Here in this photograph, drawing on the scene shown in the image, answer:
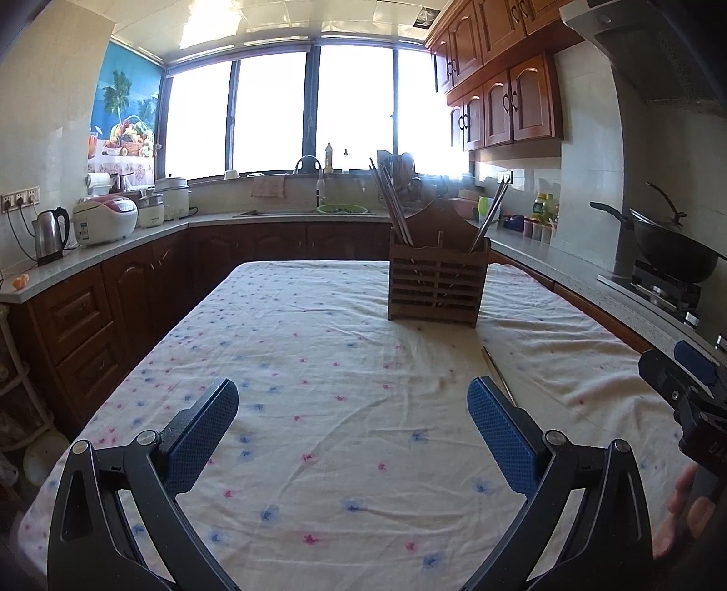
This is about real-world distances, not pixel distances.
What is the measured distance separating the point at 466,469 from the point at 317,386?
0.164 metres

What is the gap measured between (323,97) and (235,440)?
2298 millimetres

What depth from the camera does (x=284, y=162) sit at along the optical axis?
1954mm

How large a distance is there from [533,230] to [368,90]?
5.397 feet

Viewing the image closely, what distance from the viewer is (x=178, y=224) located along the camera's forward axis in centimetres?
132.6

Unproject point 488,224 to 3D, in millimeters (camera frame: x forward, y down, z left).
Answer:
(373, -111, -207)

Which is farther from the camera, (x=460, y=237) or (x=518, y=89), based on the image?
(x=518, y=89)

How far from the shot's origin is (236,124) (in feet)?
5.932

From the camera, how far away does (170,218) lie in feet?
5.030

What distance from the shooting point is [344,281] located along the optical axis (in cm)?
58.3

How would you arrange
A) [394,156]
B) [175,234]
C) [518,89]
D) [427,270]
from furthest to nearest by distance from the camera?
[394,156] → [175,234] → [518,89] → [427,270]

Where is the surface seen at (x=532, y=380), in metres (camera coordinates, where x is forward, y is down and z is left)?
(0.272, 0.097, -0.217)

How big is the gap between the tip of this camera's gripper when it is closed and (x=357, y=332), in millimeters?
253

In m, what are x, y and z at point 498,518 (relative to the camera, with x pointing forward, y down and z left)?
(0.128, 0.151, -0.103)

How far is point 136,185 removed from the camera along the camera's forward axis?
5.085ft

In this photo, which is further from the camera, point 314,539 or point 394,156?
point 394,156

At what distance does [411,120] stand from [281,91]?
3.490ft

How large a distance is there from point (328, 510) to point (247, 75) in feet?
8.562

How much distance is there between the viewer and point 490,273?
0.665 meters

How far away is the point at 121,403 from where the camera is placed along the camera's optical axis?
206 mm

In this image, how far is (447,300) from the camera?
0.398m

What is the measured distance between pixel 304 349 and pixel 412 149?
2087mm

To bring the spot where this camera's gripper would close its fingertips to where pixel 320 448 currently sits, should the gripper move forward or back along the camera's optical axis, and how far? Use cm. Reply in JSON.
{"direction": "forward", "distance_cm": 6.9}

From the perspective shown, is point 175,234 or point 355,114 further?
point 355,114

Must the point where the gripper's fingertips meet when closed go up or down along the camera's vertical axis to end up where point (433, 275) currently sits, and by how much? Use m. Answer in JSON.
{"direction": "up", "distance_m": 0.068}

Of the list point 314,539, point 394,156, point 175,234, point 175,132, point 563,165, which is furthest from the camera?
point 175,132

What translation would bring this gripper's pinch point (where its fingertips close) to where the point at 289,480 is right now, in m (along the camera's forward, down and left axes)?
(0.038, 0.096, 0.043)
